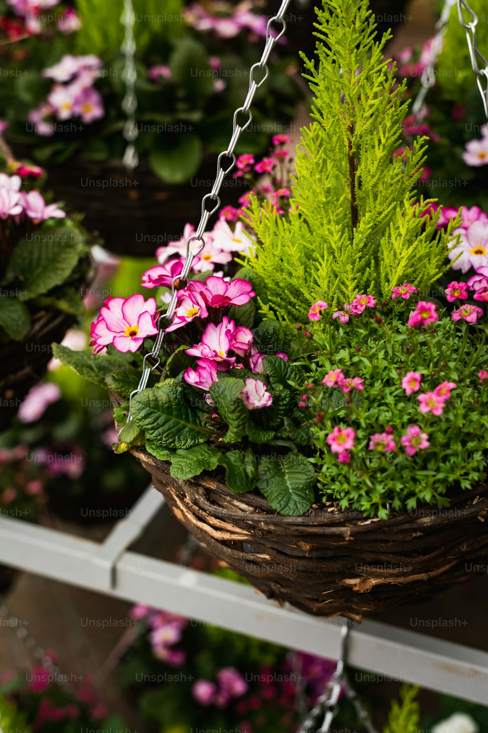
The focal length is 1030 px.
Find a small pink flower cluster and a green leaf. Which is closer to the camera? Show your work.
Small pink flower cluster: pixel (70, 94), depth ≈ 122.4 cm
Green leaf: pixel (168, 418), depth ≈ 77.5 cm
Compare the depths: 77.5 < 122.4
Answer: green leaf
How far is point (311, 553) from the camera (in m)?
0.745
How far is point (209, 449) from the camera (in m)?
0.778
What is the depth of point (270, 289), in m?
0.839
